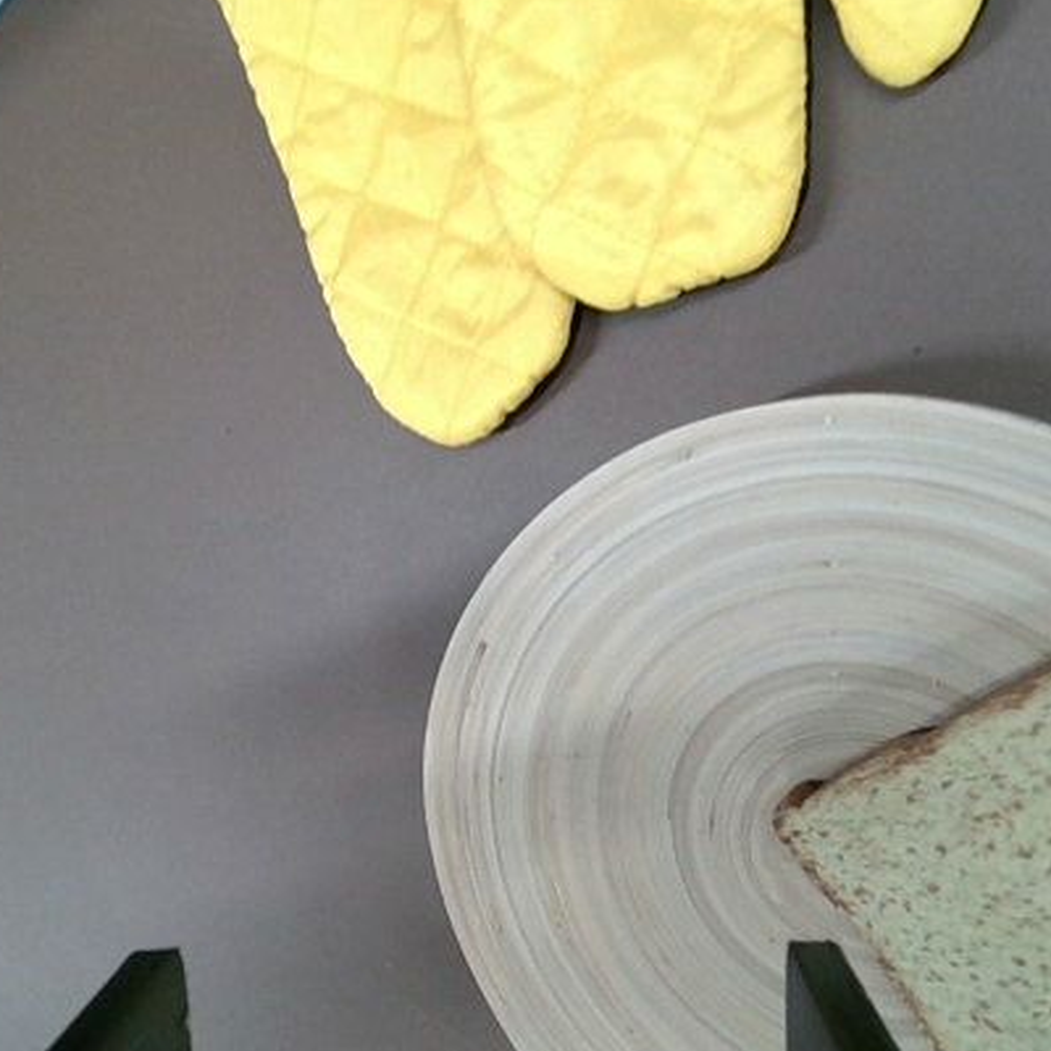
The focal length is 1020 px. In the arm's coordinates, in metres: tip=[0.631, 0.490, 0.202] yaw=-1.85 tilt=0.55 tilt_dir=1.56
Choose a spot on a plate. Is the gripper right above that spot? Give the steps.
Plate: at (779, 587)
Where the gripper would land: (815, 649)
Error right in the picture: about -0.011 m
Error up in the picture: about 0.021 m
Picture right, in the arm's axes = (cos(yaw), sin(yaw)) = (cos(-1.85), sin(-1.85)) = (-0.276, -0.961)
Picture up, in the arm's axes = (-sin(yaw), cos(yaw)) = (0.961, -0.276)
Move = error right * picture right + error up * picture up = -0.011 * (-0.276, -0.961) + 0.021 * (0.961, -0.276) = (0.023, 0.005) m
Goal = tip + move = (0.631, 0.490) + (0.023, 0.005) = (0.654, 0.495) m
Distance to move = sqrt(0.023^2 + 0.005^2) = 0.024 m
Lined up (within 0.02 m)? 0.024 >= 0.02, so no
